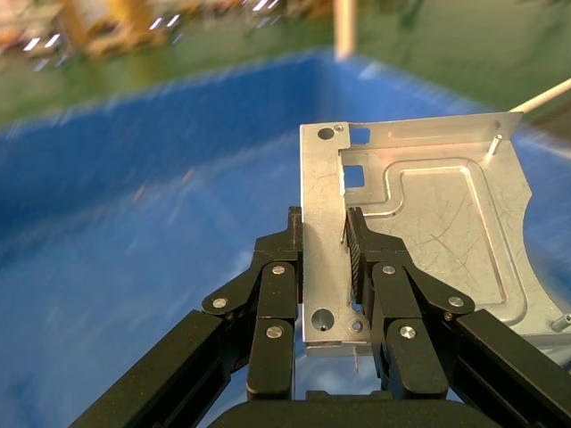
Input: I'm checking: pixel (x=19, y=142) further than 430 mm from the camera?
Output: No.
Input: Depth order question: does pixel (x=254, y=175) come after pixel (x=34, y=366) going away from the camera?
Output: Yes.
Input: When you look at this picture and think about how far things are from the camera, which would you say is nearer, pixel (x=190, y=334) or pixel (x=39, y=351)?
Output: pixel (x=190, y=334)
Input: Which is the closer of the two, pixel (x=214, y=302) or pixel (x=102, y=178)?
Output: pixel (x=214, y=302)
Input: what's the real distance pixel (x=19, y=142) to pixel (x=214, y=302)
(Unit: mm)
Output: 289
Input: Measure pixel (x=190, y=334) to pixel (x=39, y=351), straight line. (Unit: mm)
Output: 218
